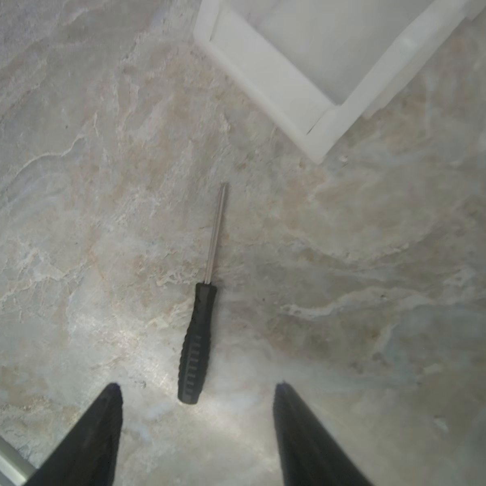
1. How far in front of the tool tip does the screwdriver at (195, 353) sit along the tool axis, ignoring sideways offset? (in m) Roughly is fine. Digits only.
0.07
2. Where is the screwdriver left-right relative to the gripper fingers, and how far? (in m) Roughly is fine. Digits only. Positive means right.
-0.01
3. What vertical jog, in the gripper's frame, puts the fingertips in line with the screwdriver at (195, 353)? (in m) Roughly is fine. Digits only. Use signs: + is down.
0.06
